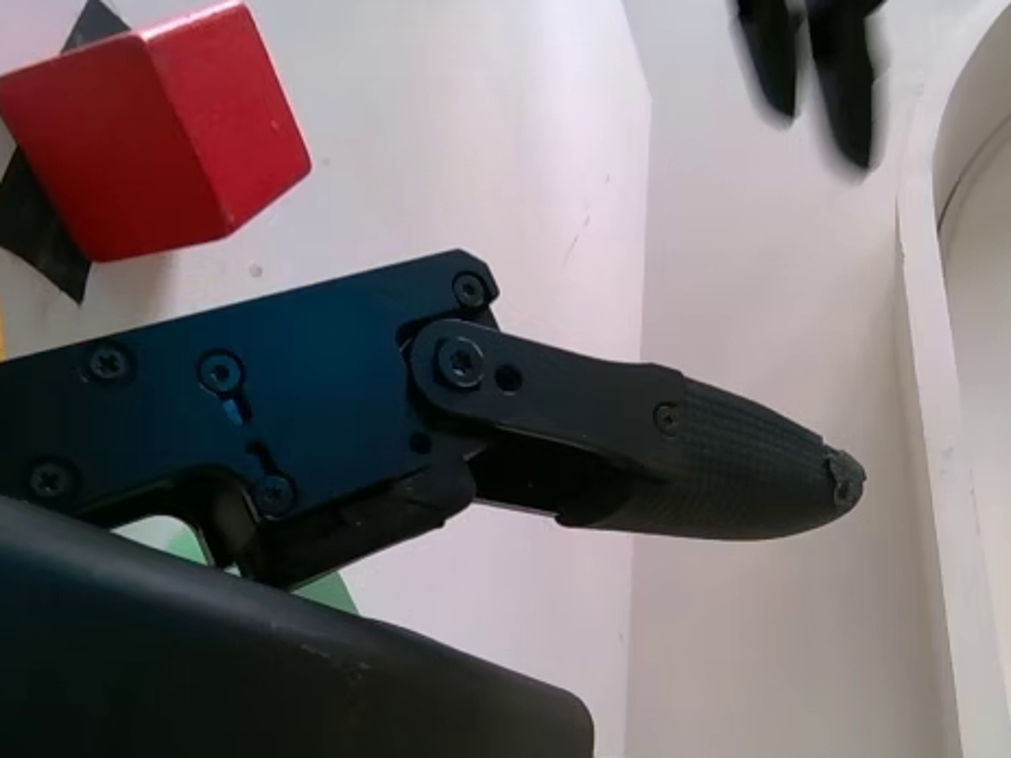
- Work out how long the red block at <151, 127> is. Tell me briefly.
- Roughly 6.5 cm.
